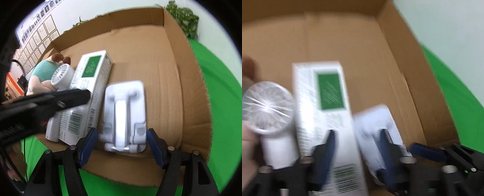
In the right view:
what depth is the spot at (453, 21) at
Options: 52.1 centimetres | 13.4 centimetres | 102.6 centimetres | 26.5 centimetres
52.1 centimetres
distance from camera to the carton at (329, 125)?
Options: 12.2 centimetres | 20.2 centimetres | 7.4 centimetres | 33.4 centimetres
20.2 centimetres
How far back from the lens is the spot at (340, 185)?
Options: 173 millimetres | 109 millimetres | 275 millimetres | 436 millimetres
173 millimetres
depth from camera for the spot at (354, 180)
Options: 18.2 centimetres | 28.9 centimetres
18.2 centimetres
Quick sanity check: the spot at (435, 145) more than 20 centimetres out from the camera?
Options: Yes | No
Yes
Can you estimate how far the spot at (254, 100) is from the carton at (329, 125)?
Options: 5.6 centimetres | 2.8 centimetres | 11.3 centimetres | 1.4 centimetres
11.3 centimetres
